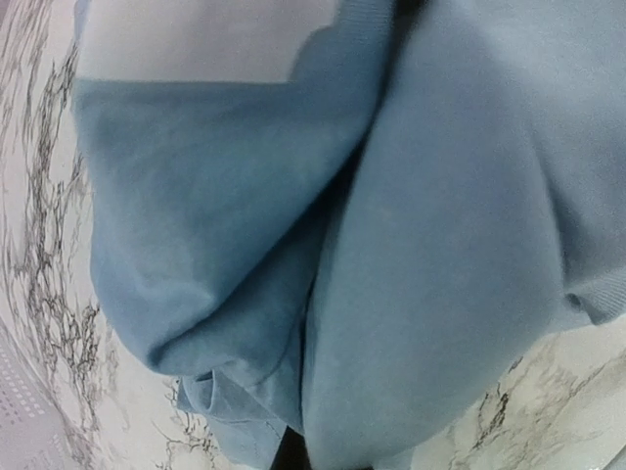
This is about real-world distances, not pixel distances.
point column 291, row 446 → point column 38, row 348 length ... 35.0 centimeters
point column 291, row 446 vs point column 38, row 348 farther ... Point column 38, row 348
point column 145, row 441 camera distance ... 19.2 centimeters
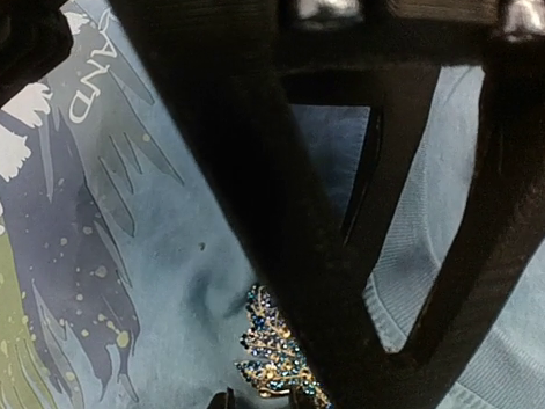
point column 43, row 370 → point column 96, row 245 length ... 4.7 centimeters
point column 68, row 352 vs point column 0, row 191 farther ... Point column 0, row 191
point column 469, row 297 camera distance ... 5.0 centimeters
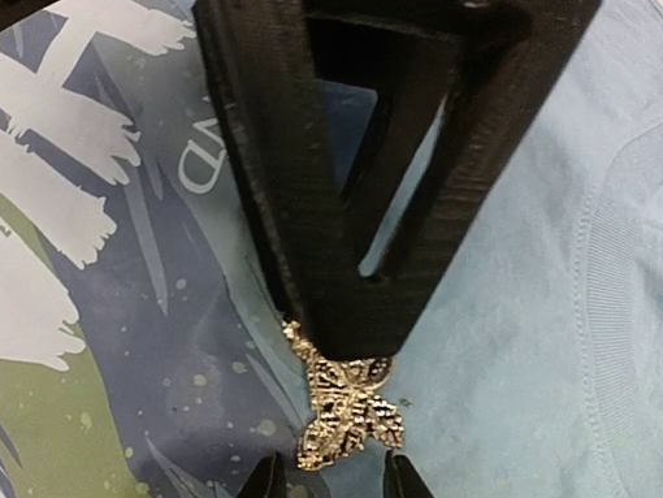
point column 298, row 226 → point column 662, row 386 length ... 12.5 centimeters
point column 503, row 375 vs point column 298, row 226 farther ... Point column 503, row 375
point column 662, row 386 camera distance ... 10.6 centimeters
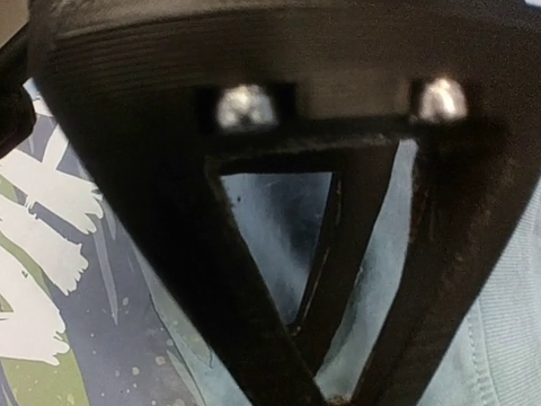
point column 327, row 341 → point column 116, row 368 length ... 7.3 centimeters
point column 307, row 307 vs point column 464, row 170 farther ... Point column 307, row 307
point column 70, row 263 camera distance ... 14.1 centimeters
